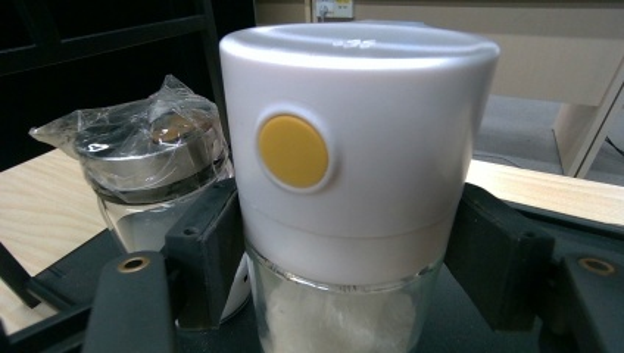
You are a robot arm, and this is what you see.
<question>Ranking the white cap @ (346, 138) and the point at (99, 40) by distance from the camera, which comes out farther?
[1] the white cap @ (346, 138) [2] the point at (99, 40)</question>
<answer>[2]</answer>
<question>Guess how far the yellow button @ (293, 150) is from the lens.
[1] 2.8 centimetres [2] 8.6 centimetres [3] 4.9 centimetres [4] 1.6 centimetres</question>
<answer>[3]</answer>
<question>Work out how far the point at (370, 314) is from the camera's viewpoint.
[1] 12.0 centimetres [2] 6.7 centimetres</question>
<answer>[2]</answer>
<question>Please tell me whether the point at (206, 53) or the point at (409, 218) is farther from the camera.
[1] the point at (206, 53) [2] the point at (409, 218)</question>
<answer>[1]</answer>
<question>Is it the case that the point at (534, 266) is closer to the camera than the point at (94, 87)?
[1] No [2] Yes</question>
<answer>[2]</answer>
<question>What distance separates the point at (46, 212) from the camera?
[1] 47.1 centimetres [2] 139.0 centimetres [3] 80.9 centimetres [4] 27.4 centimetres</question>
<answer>[4]</answer>
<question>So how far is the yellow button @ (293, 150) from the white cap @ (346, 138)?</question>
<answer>0.8 centimetres</answer>
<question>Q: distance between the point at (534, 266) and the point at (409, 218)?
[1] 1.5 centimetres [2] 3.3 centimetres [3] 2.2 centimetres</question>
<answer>[2]</answer>
